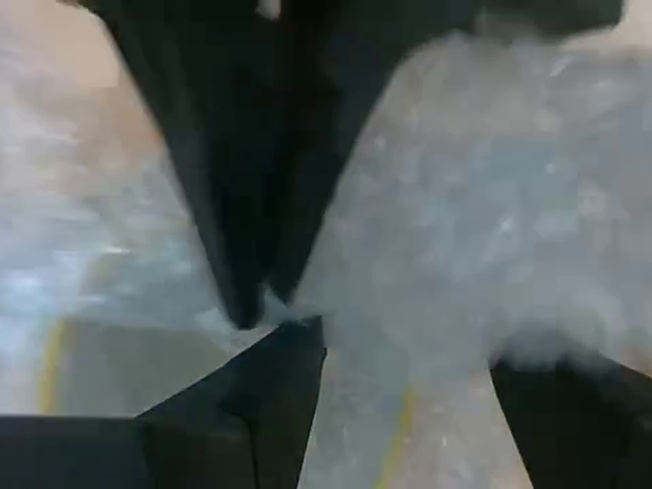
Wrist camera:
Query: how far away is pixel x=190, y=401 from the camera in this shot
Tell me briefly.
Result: Approximately 6 cm.
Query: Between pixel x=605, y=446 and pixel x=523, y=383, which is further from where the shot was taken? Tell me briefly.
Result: Pixel x=523, y=383, I'd say.
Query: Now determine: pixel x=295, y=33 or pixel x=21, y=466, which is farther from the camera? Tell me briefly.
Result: My answer is pixel x=295, y=33.
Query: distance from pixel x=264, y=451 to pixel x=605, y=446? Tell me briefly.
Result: About 5 cm apart.
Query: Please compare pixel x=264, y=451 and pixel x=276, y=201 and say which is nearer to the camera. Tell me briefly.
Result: Pixel x=264, y=451, it seems.
